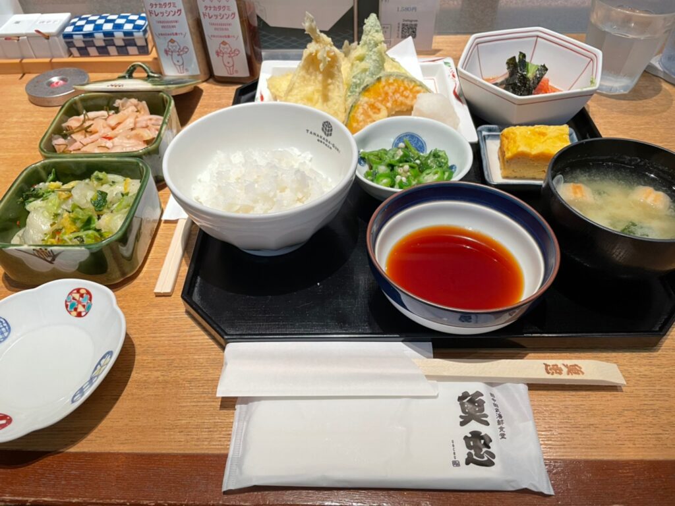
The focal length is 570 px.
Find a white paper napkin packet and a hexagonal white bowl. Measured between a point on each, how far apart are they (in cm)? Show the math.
White paper napkin packet: at (390, 441), depth ≈ 29.4 cm
Hexagonal white bowl: at (538, 50), depth ≈ 49.6 cm
Gap in the image plane ≈ 31.0 cm
Depth gap = 49.6 - 29.4 = 20.2 cm
Total distance = √(gap in the image plane² + depth gap²) = √(31.0² + 20.2²) = 37.0 cm
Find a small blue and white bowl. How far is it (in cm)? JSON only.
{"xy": [475, 218], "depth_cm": 36.3}
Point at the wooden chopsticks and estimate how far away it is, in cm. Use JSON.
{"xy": [523, 370], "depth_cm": 31.4}
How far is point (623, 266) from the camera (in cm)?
32.1
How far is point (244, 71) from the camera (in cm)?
54.0
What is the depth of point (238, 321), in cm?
34.2
